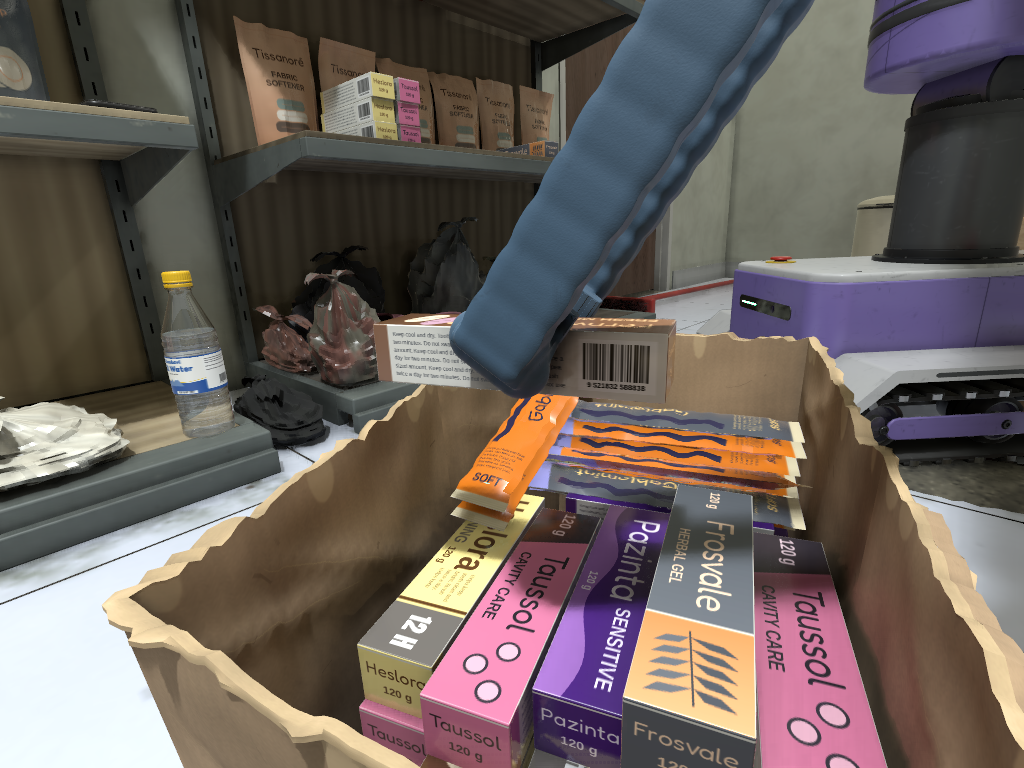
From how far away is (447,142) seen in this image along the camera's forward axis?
51.46 inches

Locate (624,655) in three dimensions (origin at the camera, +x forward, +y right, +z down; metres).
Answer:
(0.249, 0.054, 0.131)

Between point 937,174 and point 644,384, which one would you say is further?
point 937,174

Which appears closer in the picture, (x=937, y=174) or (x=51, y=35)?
(x=937, y=174)

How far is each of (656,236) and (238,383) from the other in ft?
6.45

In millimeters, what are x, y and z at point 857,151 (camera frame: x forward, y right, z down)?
(2434, 1622, -1091)

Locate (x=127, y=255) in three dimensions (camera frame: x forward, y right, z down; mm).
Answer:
(924, -685, -229)

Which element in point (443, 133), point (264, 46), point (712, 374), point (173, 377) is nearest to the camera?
point (712, 374)

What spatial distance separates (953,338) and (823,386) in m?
0.52

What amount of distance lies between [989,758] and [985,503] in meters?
0.59

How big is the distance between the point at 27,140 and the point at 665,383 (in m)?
0.92

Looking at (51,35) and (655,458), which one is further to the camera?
(51,35)

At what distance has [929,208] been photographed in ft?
2.54

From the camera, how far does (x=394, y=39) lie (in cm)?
124.6

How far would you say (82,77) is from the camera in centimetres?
84.2

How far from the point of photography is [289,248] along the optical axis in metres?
1.15

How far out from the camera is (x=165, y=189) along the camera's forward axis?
97.7 centimetres

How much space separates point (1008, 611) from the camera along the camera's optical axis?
419mm

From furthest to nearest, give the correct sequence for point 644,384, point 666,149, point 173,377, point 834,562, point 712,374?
point 173,377
point 712,374
point 834,562
point 644,384
point 666,149

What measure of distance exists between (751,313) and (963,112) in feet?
1.23

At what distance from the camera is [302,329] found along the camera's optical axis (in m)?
1.11

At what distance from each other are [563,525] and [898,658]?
193 millimetres

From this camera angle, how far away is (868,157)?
2.41m
